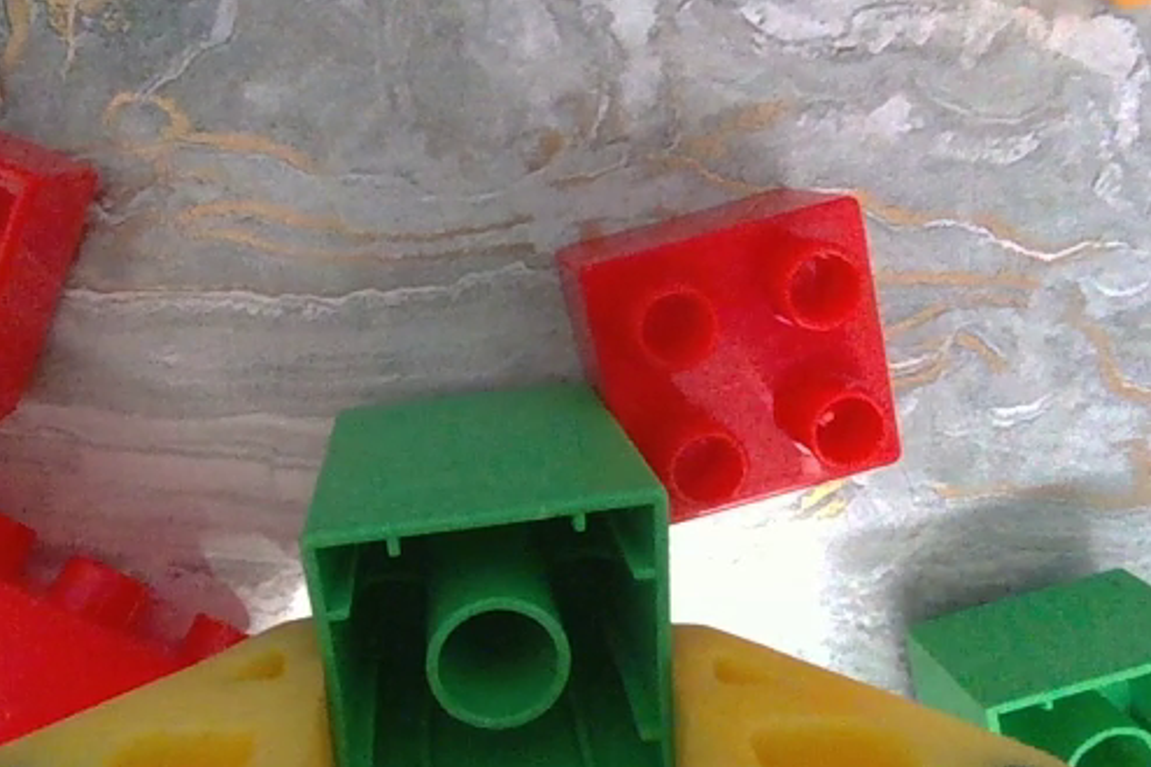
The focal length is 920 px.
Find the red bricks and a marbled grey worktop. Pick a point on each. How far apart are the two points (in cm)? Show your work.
Red bricks: at (732, 348), depth ~ 10.1 cm
Marbled grey worktop: at (432, 57), depth ~ 11.0 cm
Offset across the image ~ 4.9 cm
Depth offset = 11.0 - 10.1 = 0.9 cm
Total distance = sqrt(offset across the image**2 + depth offset**2) = sqrt(4.9**2 + 0.9**2) = 5.0 cm
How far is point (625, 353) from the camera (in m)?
0.100
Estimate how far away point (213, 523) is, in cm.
12.1
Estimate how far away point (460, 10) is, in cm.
11.0
